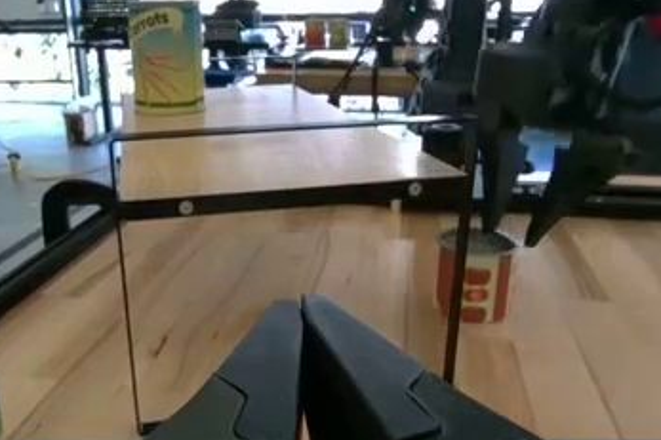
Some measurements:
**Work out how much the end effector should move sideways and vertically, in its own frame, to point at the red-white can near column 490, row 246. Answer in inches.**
7.0 right, then 5.0 down

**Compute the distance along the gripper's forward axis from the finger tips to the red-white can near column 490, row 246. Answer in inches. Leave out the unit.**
13.3

